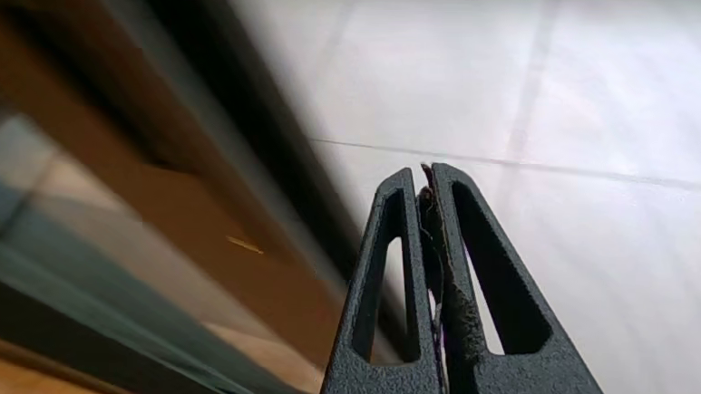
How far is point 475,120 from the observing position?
1.556 m

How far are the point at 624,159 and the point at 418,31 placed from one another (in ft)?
2.386

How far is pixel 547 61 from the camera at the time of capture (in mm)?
1579

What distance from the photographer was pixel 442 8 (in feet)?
5.864

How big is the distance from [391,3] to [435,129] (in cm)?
53.2

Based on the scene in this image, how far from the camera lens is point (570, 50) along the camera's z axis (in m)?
1.571

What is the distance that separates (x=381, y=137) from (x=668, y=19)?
0.831 meters

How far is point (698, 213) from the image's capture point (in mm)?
1264

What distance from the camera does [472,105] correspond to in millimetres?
1581

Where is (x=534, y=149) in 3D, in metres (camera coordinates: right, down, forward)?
(0.467, -0.118, 1.462)

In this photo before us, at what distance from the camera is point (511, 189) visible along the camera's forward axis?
1427mm

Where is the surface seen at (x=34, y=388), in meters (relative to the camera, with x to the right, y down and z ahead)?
(-0.746, 0.453, 1.408)

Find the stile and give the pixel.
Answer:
(156, 147)

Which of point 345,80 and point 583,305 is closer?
point 583,305

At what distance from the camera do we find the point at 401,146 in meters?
1.579

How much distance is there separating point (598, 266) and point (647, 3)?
0.796 meters

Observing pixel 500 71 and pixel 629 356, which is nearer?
pixel 629 356
